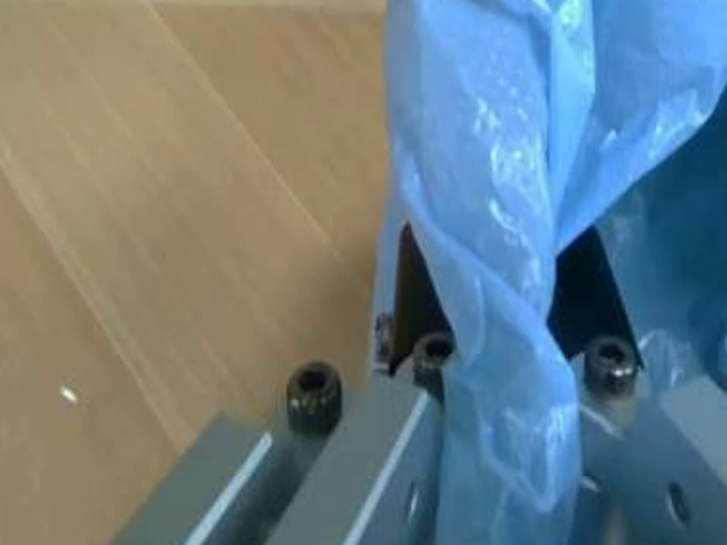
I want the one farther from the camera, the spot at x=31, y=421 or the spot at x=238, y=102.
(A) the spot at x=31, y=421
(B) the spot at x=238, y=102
B
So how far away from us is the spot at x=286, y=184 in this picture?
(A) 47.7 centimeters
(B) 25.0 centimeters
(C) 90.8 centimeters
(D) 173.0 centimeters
A
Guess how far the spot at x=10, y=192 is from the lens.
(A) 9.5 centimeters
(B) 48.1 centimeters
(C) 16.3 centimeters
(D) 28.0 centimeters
B
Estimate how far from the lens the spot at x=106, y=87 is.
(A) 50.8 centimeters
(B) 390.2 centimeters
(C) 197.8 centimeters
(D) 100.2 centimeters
A
